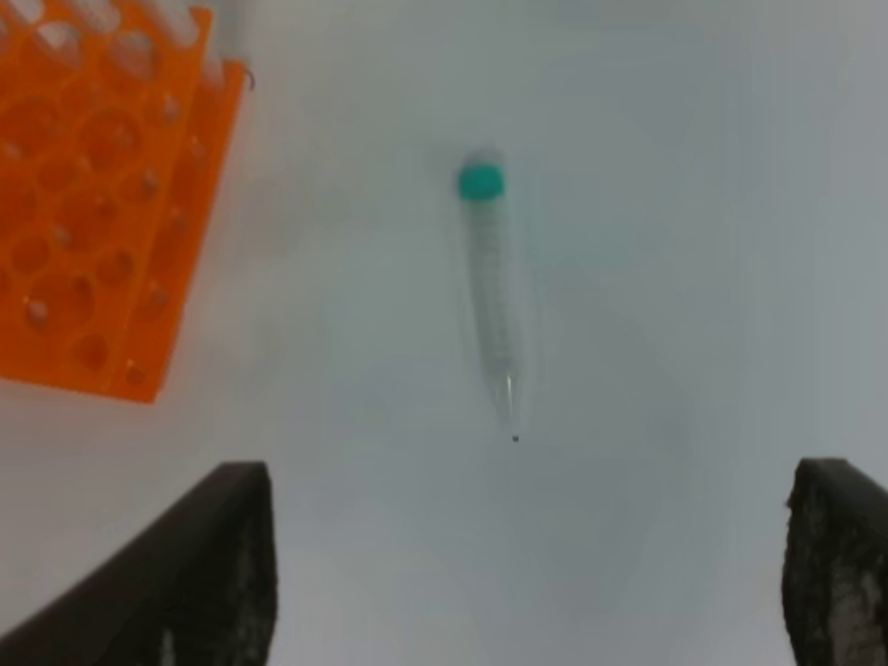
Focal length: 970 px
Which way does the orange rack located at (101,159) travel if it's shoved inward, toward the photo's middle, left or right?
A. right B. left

A

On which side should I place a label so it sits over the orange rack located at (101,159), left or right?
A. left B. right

A

